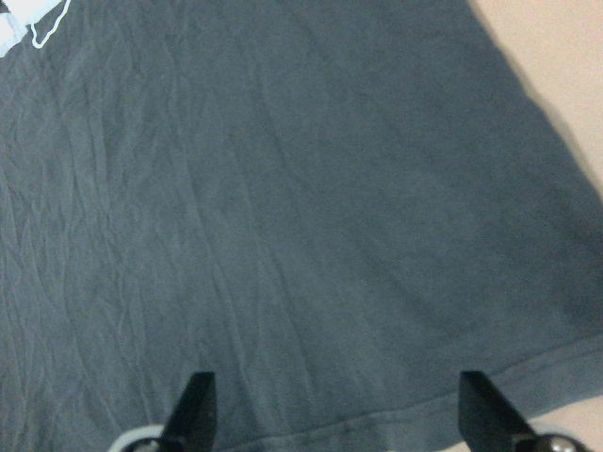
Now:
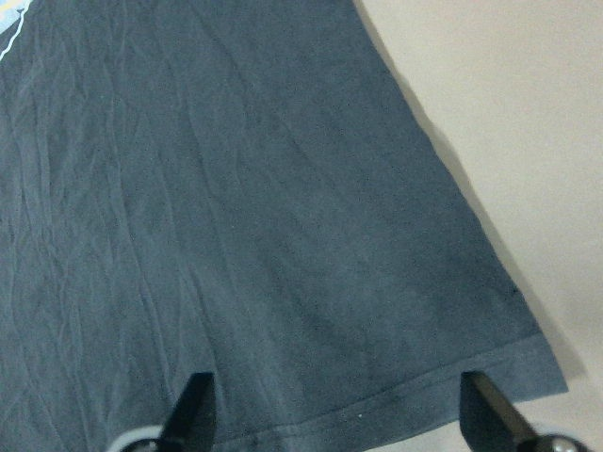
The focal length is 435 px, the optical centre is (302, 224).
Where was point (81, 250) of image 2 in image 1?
[143, 236]
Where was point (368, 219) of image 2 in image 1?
[474, 196]
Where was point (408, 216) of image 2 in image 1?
[519, 192]
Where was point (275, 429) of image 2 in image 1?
[371, 416]
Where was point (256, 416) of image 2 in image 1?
[348, 403]
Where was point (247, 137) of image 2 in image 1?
[331, 114]
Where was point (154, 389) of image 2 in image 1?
[227, 378]
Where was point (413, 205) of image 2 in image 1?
[524, 181]
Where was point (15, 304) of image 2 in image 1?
[68, 293]
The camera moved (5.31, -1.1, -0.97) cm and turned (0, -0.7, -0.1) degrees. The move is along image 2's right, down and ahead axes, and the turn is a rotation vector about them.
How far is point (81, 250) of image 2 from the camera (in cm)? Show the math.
In image 1: (143, 236)
Lens distortion: small
Without the rotation = (143, 236) rotated by (0, 0.7, 0.1) degrees = (149, 236)
Disparity in x = 149 - 81 = 68 px
Pixels from centre = 149 - 302 = -153 px
Depth = (focal length * move right - pixels from centre * move ahead) / disparity = (435 * 5.31 - (-153) * (-0.97)) / 68 = (2309.85 - 148.41) / 68 = 2161.44 / 68 = 31.8 cm
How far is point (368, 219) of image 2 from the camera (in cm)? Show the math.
In image 1: (474, 196)
Lens distortion: small
Without the rotation = (474, 196) rotated by (0, 0.7, 0.1) degrees = (480, 196)
Disparity in x = 480 - 368 = 112 px
Pixels from centre = 480 - 302 = 178 px
Depth = (focal length * move right - pixels from centre * move ahead) / disparity = (435 * 5.31 - 178 * (-0.97)) / 112 = (2309.85 - (-172.66)) / 112 = 2482.51 / 112 = 22.2 cm
